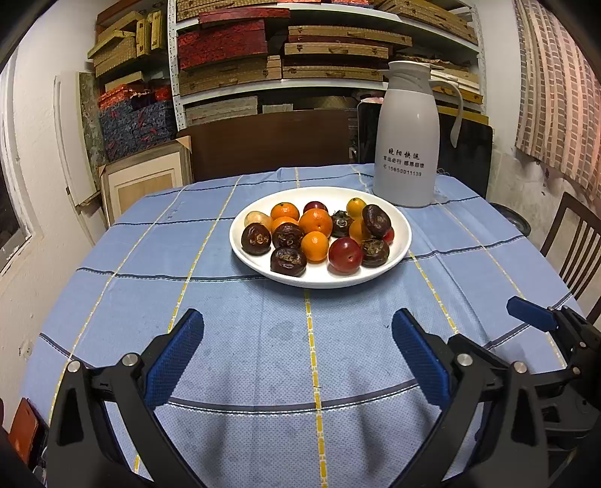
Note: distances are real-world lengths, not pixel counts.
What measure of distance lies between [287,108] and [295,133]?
15.6 cm

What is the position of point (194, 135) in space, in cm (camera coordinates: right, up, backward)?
(-52.9, 57.7, -100.7)

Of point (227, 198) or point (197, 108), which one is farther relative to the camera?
point (197, 108)

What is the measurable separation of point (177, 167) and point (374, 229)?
1.107 meters

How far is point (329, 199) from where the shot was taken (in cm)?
41.9

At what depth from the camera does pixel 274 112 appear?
3.313 ft

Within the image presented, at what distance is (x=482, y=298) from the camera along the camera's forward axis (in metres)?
0.221

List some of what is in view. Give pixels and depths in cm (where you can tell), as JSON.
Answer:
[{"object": "red plum", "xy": [345, 254], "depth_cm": 25.4}, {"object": "small yellow fruit", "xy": [355, 207], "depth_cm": 35.3}, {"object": "wooden chair", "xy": [575, 244]}]

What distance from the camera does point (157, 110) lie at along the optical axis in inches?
38.10

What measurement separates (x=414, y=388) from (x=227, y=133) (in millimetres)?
1208

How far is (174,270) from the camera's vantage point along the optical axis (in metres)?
0.305

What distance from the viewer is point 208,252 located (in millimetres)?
337

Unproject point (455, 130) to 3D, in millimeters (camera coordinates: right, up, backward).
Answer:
(309, 228, -330)

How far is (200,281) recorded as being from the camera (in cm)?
28.5

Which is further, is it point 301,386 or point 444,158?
point 444,158

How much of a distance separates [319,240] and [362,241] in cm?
5.9

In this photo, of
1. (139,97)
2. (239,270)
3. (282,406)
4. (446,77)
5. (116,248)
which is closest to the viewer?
(282,406)

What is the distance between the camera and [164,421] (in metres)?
0.135
